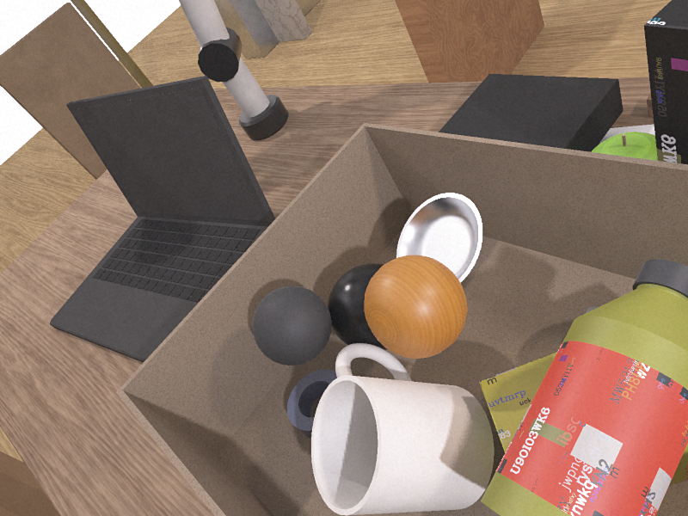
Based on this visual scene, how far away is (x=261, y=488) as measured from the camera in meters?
0.430

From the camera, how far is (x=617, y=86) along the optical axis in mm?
498

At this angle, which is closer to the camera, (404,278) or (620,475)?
(620,475)

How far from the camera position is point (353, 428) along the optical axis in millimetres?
363

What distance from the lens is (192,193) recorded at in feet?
2.291

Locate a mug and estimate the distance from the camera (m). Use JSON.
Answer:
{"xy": [413, 441], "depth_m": 0.297}

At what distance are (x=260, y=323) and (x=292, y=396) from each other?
10.5cm

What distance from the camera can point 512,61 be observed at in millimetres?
1812

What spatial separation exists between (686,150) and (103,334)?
0.619 metres

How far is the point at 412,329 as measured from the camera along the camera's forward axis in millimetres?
309

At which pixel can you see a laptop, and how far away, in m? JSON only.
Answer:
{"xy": [174, 207], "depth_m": 0.748}

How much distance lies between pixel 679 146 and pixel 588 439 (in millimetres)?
189

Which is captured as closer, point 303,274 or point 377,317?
point 377,317

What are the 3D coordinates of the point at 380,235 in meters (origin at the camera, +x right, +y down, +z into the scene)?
(0.036, -0.022, 0.533)

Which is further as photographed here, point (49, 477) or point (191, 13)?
point (191, 13)

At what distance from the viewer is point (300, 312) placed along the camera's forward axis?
0.368m

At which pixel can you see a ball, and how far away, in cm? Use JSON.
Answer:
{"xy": [291, 325], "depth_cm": 36.4}

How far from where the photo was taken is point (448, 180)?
46.1 cm

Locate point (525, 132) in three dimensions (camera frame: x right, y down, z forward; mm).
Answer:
(168, -117, 507)

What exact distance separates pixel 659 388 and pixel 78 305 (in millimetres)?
706

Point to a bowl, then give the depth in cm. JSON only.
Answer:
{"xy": [445, 233], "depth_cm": 39.1}
